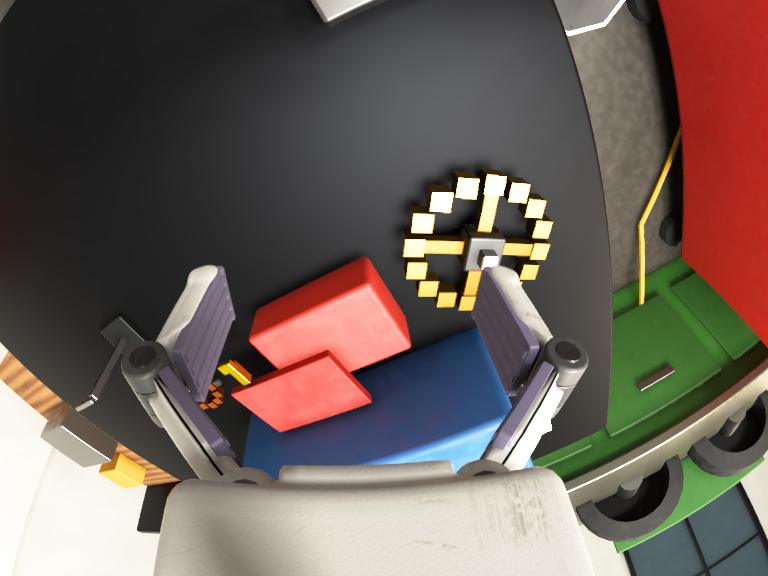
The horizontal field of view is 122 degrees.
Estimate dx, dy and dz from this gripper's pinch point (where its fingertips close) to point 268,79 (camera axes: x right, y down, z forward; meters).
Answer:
(-0.134, -0.263, 0.250)

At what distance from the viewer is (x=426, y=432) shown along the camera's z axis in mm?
538

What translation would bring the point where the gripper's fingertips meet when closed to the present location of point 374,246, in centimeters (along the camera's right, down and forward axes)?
(-0.3, -6.4, 41.1)

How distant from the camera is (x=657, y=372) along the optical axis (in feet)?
4.110

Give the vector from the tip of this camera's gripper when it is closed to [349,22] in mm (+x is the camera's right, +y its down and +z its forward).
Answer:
(-31, -322, 218)

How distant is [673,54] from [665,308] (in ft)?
3.954

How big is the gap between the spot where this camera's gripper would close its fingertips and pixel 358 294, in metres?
0.363

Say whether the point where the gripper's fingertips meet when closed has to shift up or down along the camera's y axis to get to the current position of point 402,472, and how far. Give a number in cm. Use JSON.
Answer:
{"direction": "down", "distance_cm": 3.2}

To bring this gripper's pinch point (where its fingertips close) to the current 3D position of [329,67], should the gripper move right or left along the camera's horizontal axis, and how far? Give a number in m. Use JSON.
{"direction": "left", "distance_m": 0.056}

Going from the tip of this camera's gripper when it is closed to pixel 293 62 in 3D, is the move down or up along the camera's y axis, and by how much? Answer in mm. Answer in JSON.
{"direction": "up", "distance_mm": 280}

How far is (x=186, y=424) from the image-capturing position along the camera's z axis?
0.071m

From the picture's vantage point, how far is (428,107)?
0.428m

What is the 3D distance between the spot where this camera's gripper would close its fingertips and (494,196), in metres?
0.387

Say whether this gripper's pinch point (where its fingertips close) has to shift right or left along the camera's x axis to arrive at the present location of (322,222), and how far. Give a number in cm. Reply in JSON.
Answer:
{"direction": "left", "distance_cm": 7.8}

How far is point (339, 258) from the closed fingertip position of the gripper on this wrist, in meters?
0.425

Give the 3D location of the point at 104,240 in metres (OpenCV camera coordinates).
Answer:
(-0.477, -0.081, 0.484)

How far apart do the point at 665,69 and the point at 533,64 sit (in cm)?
133.6

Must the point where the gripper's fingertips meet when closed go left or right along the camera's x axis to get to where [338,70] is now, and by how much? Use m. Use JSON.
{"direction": "left", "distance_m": 0.045}

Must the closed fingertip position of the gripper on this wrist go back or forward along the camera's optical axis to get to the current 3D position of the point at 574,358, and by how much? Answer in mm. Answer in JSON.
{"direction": "back", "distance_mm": 43}

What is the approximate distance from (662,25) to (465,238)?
1.508 m
